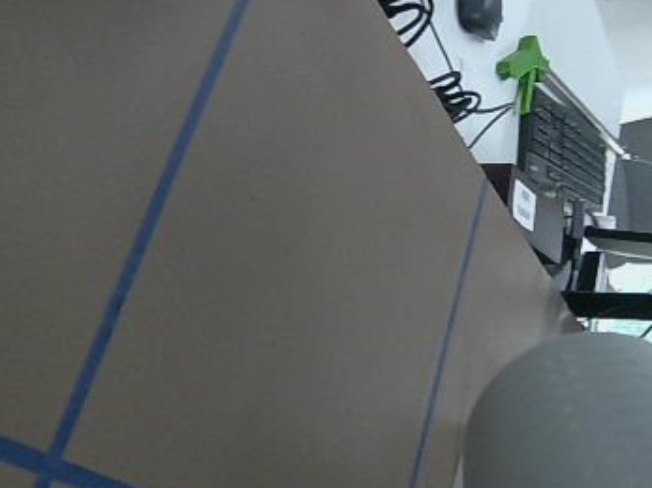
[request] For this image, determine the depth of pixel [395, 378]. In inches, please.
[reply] 28.6
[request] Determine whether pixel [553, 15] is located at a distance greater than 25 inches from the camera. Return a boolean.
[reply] true
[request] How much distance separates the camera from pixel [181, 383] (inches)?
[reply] 20.0
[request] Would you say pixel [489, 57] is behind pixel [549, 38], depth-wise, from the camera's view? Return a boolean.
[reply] false
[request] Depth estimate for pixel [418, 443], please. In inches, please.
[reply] 30.1
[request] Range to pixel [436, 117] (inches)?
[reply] 30.6
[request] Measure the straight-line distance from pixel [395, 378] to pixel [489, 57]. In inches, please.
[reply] 22.6
